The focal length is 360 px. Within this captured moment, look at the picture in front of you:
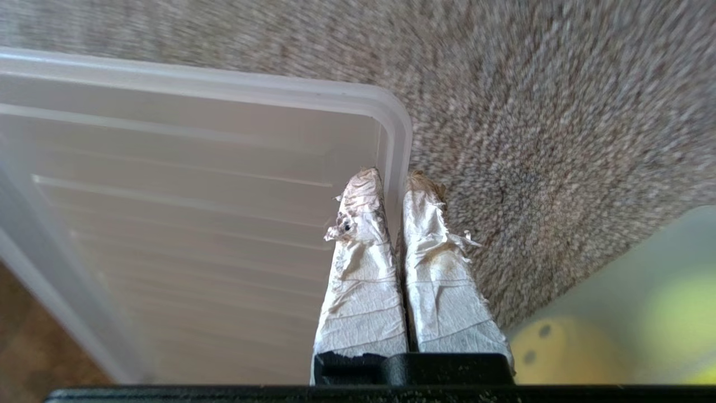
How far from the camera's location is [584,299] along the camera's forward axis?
0.566 feet

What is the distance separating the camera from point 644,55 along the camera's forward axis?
148mm

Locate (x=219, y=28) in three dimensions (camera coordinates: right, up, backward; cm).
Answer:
(-7.9, 9.9, -20.4)

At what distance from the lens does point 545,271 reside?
0.19 m

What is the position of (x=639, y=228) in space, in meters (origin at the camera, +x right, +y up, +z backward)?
(0.132, -0.012, -0.167)

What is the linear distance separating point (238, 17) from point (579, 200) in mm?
202

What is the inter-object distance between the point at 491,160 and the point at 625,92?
2.41 inches

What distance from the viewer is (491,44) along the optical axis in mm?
164

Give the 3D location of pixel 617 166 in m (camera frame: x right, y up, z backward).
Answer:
(0.118, 0.017, -0.163)

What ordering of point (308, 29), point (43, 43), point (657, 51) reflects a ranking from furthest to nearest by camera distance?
point (43, 43), point (308, 29), point (657, 51)

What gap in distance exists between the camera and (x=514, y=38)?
161 mm

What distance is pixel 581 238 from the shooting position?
17.7 cm

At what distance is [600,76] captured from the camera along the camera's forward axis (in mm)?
155

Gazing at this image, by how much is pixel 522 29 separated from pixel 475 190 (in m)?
0.08

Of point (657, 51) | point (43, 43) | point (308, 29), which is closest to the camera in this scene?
point (657, 51)

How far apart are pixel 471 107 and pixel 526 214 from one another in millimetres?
61

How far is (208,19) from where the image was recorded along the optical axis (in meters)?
0.20

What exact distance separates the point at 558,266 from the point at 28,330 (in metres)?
0.50

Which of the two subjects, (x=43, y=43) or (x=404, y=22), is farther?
(x=43, y=43)

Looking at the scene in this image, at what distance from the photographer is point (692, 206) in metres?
0.16

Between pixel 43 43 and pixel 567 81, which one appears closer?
pixel 567 81

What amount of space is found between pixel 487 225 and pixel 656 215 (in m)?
0.07

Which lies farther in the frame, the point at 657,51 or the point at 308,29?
the point at 308,29
